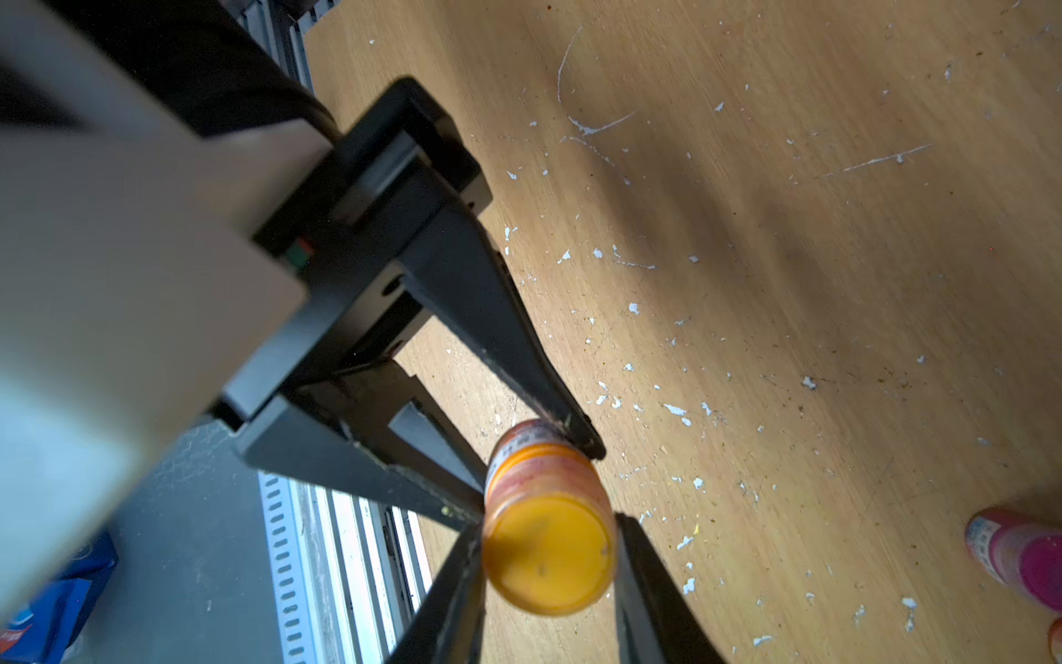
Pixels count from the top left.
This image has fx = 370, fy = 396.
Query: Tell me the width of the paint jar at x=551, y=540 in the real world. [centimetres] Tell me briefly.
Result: Something like 2.8 cm.
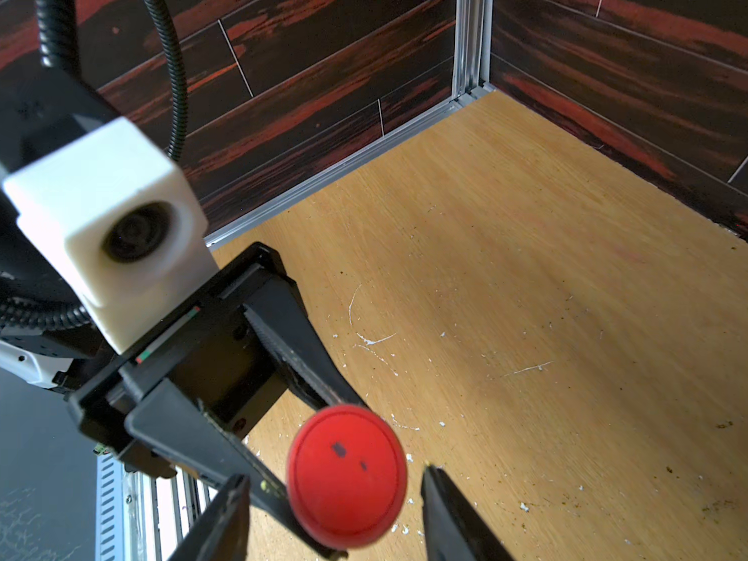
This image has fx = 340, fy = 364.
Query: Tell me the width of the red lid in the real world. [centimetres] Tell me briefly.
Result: Something like 3.2 cm.
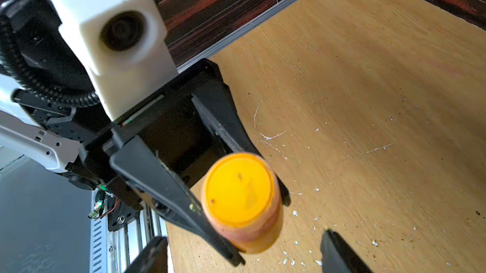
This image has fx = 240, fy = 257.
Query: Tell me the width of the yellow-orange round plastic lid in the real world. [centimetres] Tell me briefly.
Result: Something like 3.1 cm.
